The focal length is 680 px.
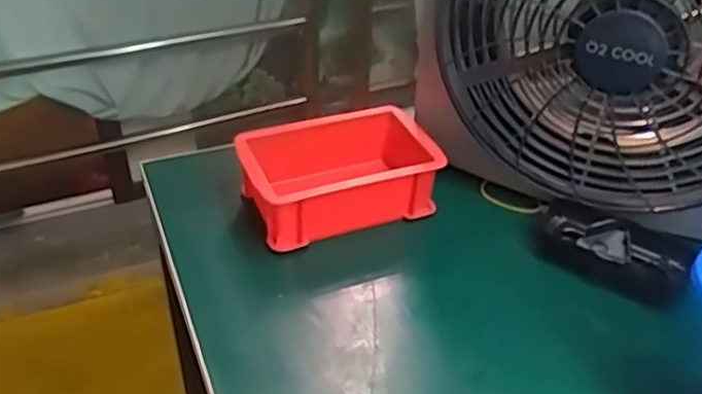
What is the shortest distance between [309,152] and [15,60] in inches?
40.47

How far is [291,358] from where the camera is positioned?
44.7 centimetres

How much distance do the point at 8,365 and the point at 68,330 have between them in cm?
14.3

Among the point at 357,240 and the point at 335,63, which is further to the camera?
the point at 335,63

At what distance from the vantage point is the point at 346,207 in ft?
1.689

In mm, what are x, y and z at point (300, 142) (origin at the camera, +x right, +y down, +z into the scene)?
(-42, -45, 562)

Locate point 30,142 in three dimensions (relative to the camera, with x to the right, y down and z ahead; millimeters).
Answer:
(-677, -115, 1425)

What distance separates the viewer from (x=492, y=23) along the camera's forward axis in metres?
0.519

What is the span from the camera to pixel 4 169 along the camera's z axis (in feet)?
4.675

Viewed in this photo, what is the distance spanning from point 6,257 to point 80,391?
0.343m

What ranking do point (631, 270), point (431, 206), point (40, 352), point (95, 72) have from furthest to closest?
point (40, 352)
point (95, 72)
point (431, 206)
point (631, 270)

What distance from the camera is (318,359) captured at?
440 mm

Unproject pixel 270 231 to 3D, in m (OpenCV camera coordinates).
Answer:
(-0.061, 0.026, 0.513)

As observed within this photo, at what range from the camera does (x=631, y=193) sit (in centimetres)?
55.4

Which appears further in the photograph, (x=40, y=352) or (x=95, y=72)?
(x=40, y=352)

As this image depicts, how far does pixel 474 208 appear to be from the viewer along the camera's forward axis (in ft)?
1.877

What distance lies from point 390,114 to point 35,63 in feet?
3.434

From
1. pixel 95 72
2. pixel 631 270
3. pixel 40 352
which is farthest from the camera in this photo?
pixel 40 352

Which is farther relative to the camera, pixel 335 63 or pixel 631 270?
pixel 335 63

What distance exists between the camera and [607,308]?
482 mm

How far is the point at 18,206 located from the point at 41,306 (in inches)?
9.93

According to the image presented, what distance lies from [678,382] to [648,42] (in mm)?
219

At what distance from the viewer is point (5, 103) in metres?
1.377
